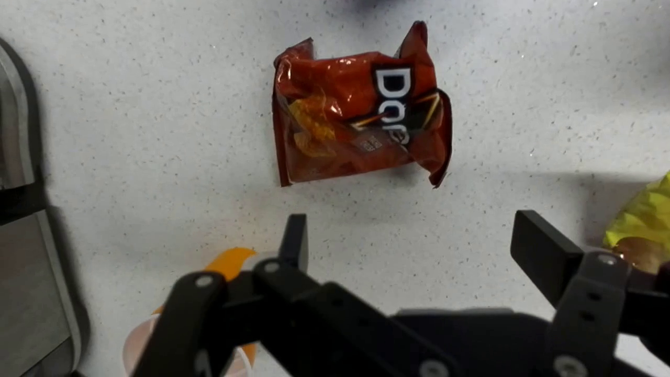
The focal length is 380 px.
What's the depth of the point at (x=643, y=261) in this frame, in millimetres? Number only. 278
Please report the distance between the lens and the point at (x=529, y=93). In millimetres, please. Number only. 291
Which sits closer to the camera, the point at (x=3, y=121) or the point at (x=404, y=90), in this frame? point at (x=404, y=90)
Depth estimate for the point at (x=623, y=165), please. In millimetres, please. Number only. 299
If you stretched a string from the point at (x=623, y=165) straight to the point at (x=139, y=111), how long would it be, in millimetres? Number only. 394
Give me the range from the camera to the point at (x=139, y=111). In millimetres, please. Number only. 325
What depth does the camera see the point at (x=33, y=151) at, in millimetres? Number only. 315
